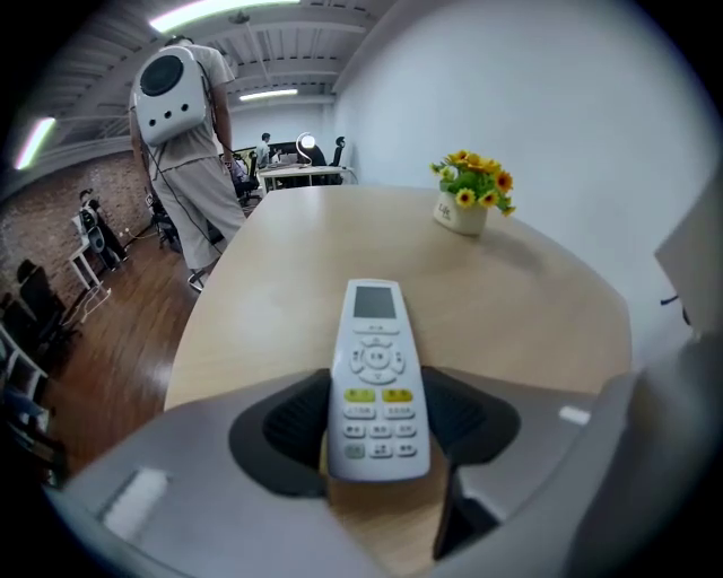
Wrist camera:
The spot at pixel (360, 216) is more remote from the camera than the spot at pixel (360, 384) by 0.247 metres.
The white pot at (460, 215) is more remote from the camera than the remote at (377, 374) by 0.206 metres.
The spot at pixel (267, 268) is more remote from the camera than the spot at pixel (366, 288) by 0.056 metres.
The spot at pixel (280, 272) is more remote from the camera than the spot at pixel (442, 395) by 0.112 metres.
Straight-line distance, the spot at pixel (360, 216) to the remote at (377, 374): 0.312 metres.
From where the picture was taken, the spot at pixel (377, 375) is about 0.089 metres away.
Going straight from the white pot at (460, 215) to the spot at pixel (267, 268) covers 0.345 metres.
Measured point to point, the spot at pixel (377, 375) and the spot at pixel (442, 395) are 0.036 metres apart.
